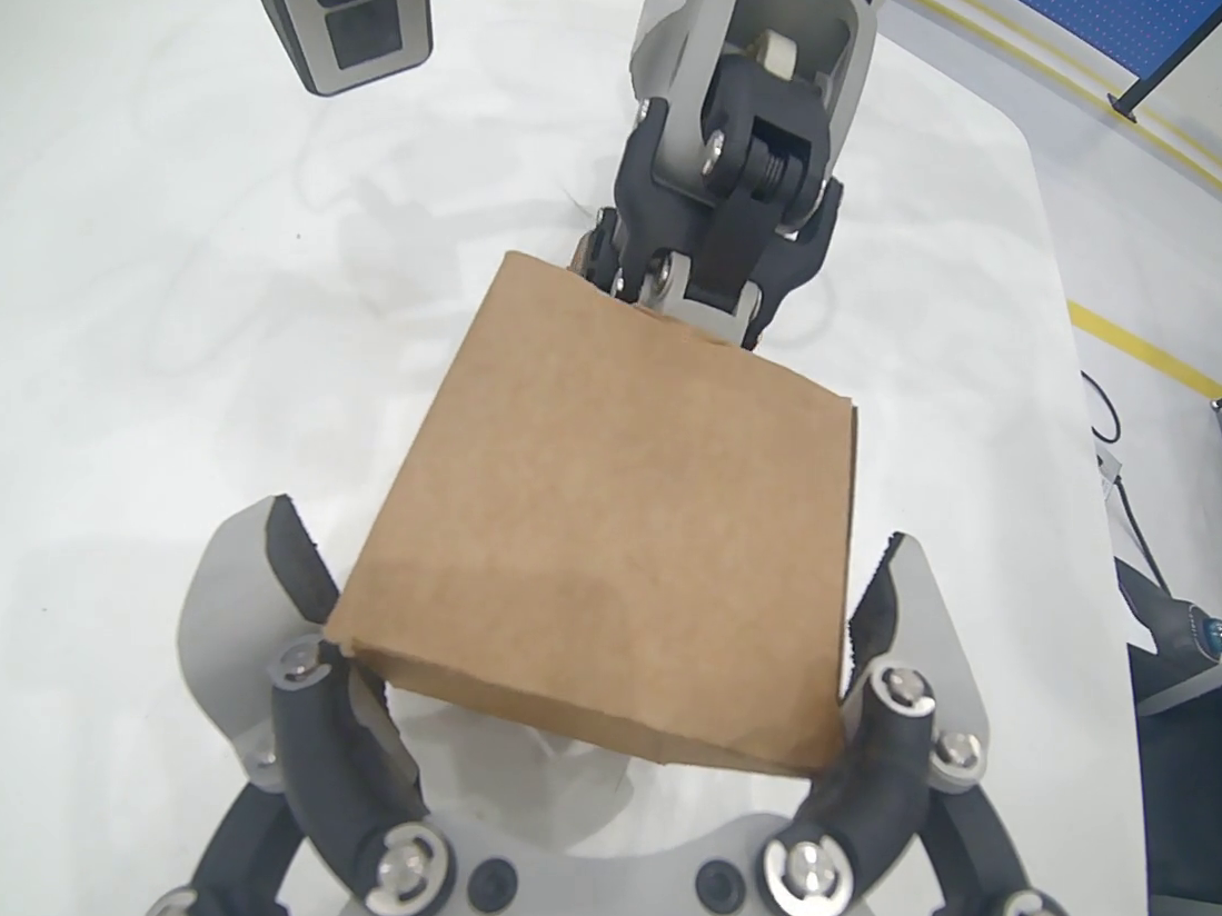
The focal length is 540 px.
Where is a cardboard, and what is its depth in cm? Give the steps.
Location: (608, 545)
Edge pixels: (413, 447), (842, 638)
Apparent size = sqrt((842 - 413)**2 + (638 - 447)**2) = 470 px
Real size ~ 8.2 cm
Depth = focal length * real size / apparent size = 540 * 8.2 / 470 = 9.4 cm
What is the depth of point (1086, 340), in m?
1.354
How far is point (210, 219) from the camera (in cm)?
17.7
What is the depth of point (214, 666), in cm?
7.7
